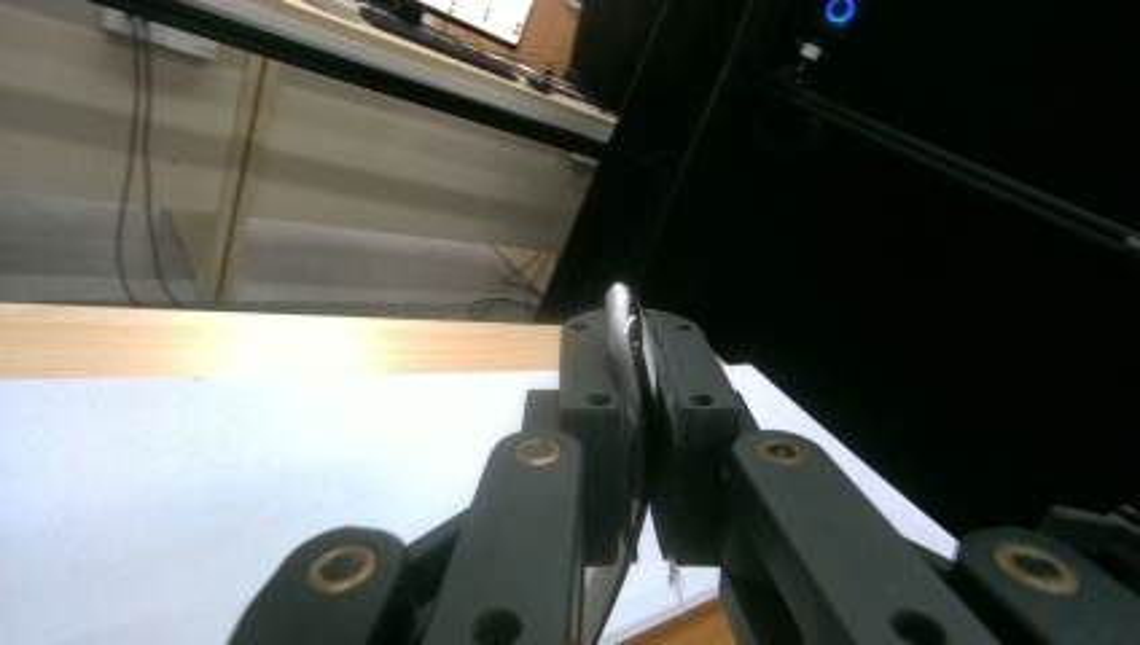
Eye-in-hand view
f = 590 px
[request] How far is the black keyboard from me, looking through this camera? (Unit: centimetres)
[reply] Approx. 152.5 centimeters.
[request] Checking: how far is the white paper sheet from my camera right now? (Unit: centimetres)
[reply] Approx. 25.9 centimeters.
